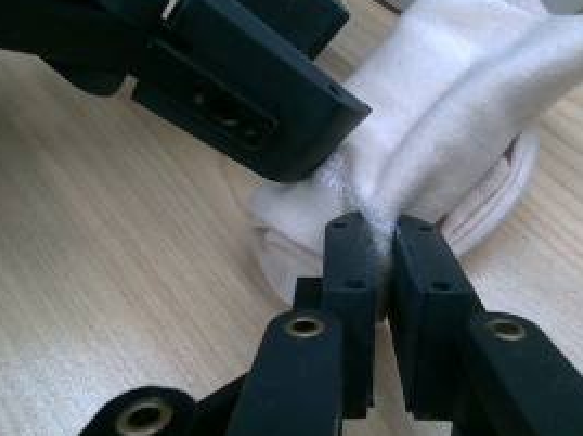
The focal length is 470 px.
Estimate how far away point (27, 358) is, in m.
0.11
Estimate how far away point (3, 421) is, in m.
0.10
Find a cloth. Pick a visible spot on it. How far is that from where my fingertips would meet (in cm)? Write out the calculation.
Where the fingertips would meet: pixel (376, 265), depth ~ 11.2 cm
Cloth: pixel (480, 59), depth ~ 9.6 cm
Ahead = object depth - fingertip depth = 9.6 - 11.2 = -1.6 cm
Right of the fingertips ~ 2.0 cm
Down from the fingertips ~ -4.3 cm
Distance = sqrt(ahead**2 + right**2 + down**2) = sqrt((-1.6)**2 + 2.0**2 + (-4.3)**2) = 5.0 cm
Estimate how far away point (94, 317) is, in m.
0.12
